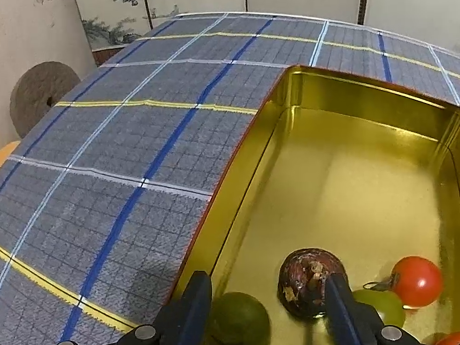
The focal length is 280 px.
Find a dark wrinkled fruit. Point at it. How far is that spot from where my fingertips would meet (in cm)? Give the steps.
Where the fingertips would meet: pixel (265, 277), depth ≈ 13.1 cm
Dark wrinkled fruit: pixel (307, 267), depth ≈ 14.6 cm
Ahead = object depth - fingertip depth = 14.6 - 13.1 = 1.5 cm
Right of the fingertips ≈ 2.2 cm
Down from the fingertips ≈ -0.1 cm
Distance = sqrt(ahead^2 + right^2 + down^2) = sqrt(1.5^2 + 2.2^2 + (-0.1)^2) = 2.7 cm
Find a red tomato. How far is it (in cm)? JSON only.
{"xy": [417, 279], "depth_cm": 13.6}
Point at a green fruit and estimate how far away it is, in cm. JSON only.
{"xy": [386, 302], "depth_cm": 12.5}
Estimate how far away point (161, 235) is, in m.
0.189
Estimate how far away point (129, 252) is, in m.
0.180
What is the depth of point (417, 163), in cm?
22.4
